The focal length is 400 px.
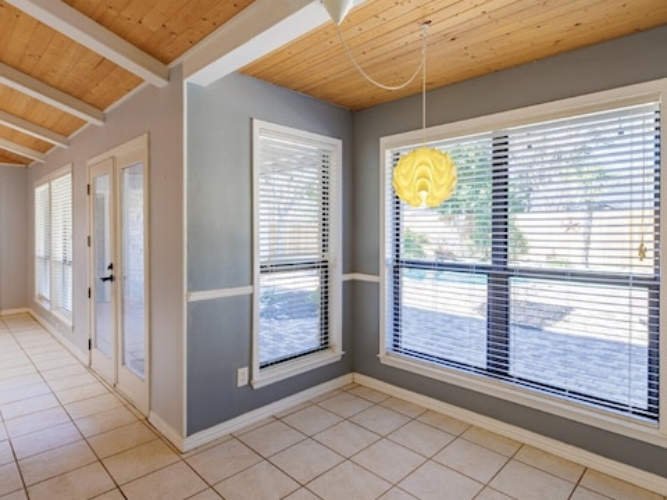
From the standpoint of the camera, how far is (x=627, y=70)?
213cm

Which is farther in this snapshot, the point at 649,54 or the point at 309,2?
the point at 649,54

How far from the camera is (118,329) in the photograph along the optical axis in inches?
136

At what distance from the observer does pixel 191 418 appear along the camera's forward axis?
2.64 m

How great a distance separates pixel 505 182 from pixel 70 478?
10.5ft

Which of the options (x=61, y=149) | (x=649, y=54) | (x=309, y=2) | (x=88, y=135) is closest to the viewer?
(x=309, y=2)

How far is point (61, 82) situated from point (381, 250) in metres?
2.94

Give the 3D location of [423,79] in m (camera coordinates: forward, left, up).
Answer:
(2.81, -0.65, 1.23)

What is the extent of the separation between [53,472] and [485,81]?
3.66 m

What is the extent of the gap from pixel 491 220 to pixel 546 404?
1240mm

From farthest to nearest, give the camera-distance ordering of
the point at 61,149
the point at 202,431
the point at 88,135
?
the point at 61,149
the point at 88,135
the point at 202,431

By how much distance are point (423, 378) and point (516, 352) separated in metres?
0.81

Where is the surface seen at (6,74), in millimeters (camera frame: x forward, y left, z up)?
(3078, 2500, 1351)

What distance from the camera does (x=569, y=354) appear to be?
2.43 meters

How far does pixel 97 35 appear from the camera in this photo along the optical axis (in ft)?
7.45

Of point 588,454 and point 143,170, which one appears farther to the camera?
point 143,170

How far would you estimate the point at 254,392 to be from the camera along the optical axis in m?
2.99

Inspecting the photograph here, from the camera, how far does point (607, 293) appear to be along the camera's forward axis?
89.1 inches

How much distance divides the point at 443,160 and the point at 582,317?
4.24 ft

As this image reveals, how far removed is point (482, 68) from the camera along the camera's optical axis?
2.60 metres

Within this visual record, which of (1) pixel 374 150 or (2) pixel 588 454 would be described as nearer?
(2) pixel 588 454

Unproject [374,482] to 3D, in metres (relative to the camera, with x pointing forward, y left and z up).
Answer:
(2.26, -0.23, -1.30)

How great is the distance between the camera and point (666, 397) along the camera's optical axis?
81.5 inches
